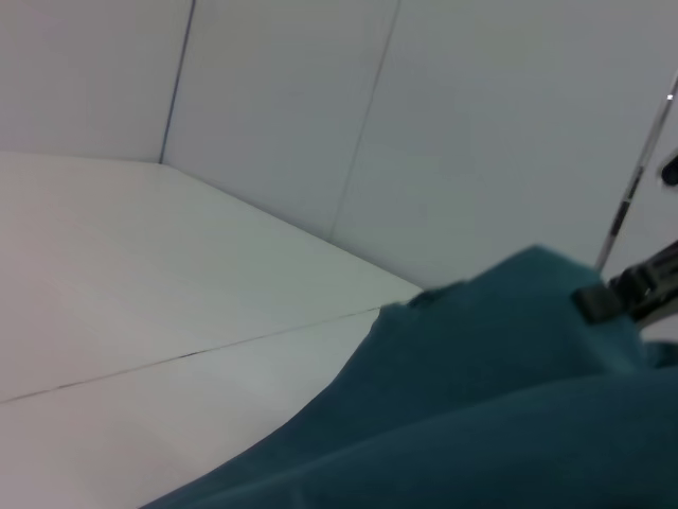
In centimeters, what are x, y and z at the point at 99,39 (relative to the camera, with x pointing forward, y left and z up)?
(100.0, 35.7, 33.6)

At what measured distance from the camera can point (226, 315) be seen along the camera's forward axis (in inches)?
24.40

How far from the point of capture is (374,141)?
0.939 metres

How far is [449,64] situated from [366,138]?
0.519 feet

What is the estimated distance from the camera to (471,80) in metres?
0.850

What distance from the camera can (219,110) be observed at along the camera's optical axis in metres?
1.097

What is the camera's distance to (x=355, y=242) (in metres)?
0.975

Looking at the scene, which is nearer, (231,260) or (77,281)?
(77,281)

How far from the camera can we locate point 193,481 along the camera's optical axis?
37.4cm

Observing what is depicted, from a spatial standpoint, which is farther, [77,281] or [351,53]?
[351,53]

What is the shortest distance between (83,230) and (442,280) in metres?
0.470

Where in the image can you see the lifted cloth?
(466, 404)

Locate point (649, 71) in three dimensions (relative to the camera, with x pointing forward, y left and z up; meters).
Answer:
(0.736, -0.359, 0.212)

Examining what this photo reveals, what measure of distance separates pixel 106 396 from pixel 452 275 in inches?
22.12

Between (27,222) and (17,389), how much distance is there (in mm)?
339

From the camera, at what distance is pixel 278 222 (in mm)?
1027

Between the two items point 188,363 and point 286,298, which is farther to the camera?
point 286,298

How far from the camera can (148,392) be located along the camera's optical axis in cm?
45.2
